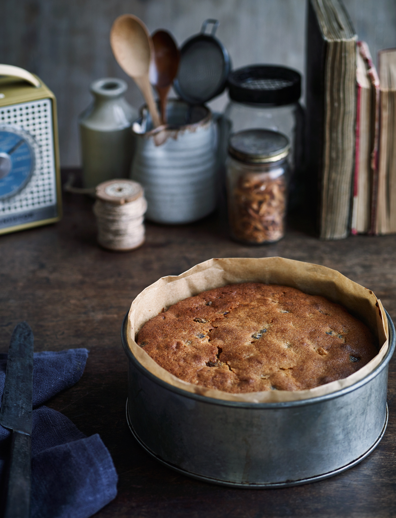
<question>which of the jar of almonds at pixel (257, 185) and the browned cake crust does the camera see from farther away</question>
<answer>The jar of almonds.</answer>
<question>If you measured from the camera, would the glass jar with black lid at pixel (266, 105) or the metal cake tin be closer?</question>
<answer>The metal cake tin.</answer>
<question>Estimate the distance between the camera and the old book with worn pages at pixel (366, 142). A rough figure will do.</question>
<answer>37 inches.</answer>
